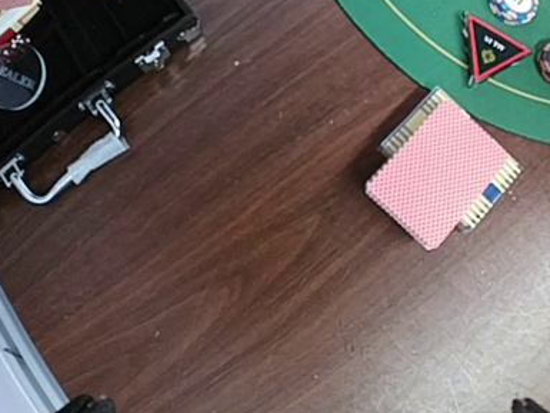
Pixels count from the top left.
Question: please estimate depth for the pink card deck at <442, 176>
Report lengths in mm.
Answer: Its depth is about 320 millimetres.

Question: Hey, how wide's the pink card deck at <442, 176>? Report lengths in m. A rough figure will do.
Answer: I'd say 0.09 metres.

